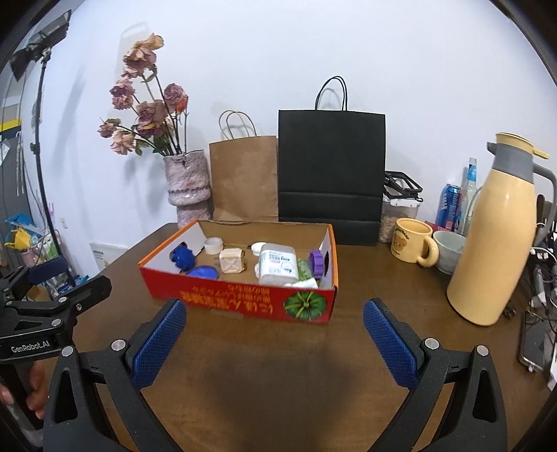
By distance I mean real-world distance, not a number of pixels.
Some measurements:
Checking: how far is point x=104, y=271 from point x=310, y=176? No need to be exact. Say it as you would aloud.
twenty-two inches

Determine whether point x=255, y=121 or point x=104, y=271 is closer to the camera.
point x=104, y=271

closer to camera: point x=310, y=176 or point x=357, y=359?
point x=357, y=359

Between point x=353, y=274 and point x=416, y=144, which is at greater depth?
point x=416, y=144

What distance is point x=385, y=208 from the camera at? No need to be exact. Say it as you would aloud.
nineteen inches

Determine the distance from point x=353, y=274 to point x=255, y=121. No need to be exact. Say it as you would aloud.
nineteen inches

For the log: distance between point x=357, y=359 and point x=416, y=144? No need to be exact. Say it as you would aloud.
twenty-two inches

